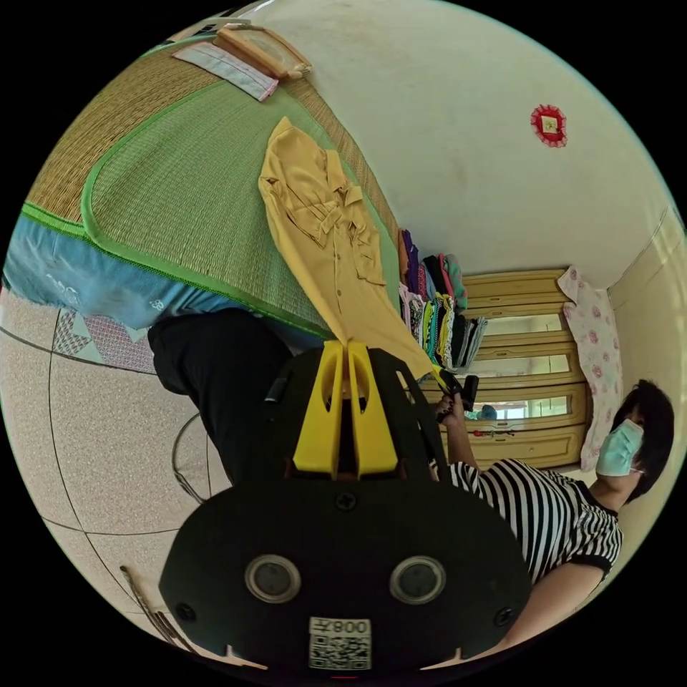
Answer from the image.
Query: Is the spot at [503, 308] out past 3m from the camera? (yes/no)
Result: no
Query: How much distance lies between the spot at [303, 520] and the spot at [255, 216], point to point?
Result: 0.444m
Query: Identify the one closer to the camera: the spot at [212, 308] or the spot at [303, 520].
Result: the spot at [303, 520]
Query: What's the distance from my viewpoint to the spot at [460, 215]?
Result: 1.210m
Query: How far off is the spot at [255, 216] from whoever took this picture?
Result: 0.317m
